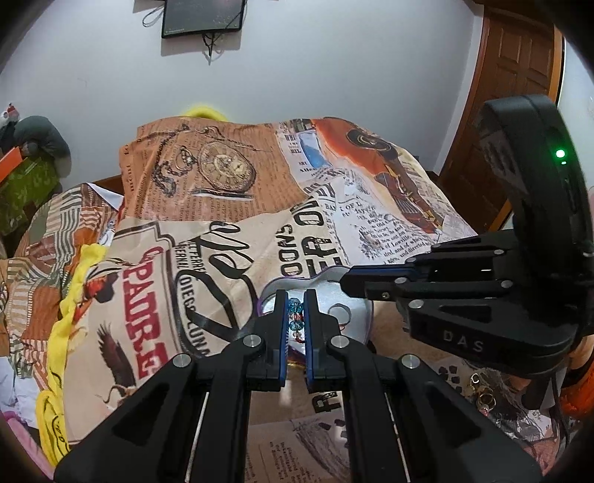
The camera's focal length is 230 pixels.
* **deeper of the spot at (188, 90) and the spot at (330, 400):** spot at (188, 90)
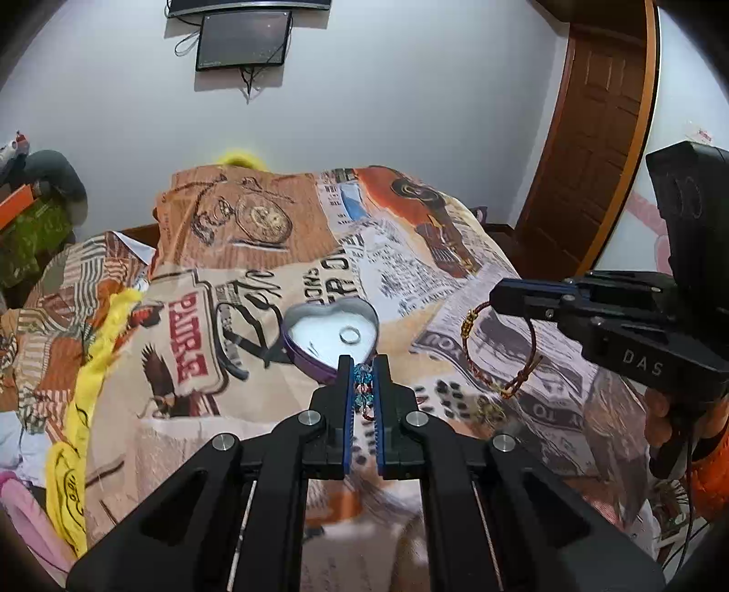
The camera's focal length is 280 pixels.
* **deeper of the spot at (283, 168) and the spot at (440, 311):** spot at (283, 168)
